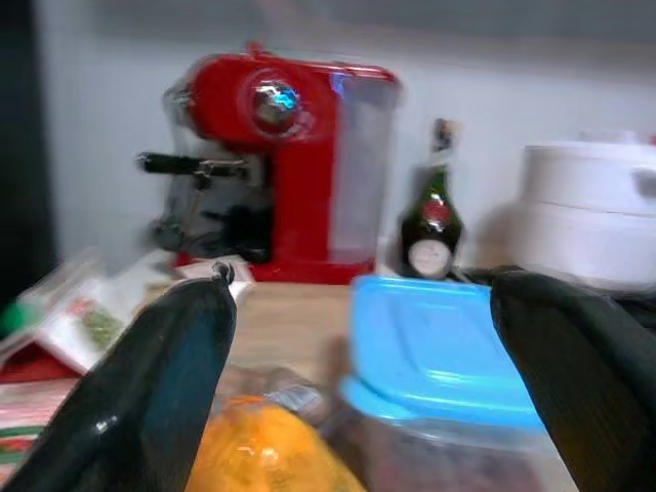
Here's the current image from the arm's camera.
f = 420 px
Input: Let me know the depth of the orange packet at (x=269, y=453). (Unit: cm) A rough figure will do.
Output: Approx. 19 centimetres.
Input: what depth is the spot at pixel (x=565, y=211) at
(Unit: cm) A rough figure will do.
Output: Approx. 48 centimetres.
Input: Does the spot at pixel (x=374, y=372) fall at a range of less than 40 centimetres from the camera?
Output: Yes.
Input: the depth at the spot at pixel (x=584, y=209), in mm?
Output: Approx. 469 millimetres.
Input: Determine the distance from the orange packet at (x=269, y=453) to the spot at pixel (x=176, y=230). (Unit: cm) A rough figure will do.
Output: Approx. 37 centimetres.
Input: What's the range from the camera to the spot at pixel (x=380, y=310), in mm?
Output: Approx. 254 millimetres.
